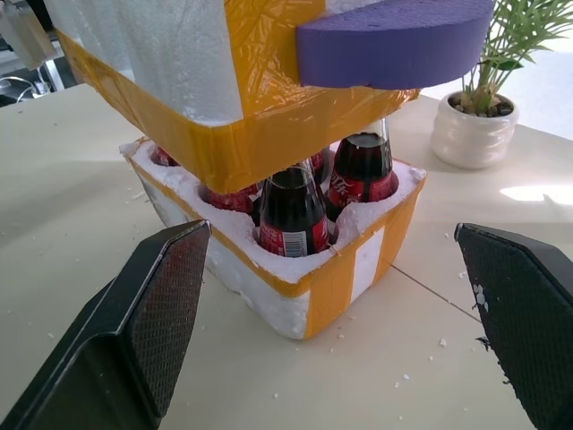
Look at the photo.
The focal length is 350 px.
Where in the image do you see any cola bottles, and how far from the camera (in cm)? (291, 210), 24.1 cm
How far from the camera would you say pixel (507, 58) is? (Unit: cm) approx. 40.6 cm
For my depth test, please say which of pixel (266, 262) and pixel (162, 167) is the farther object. pixel (162, 167)
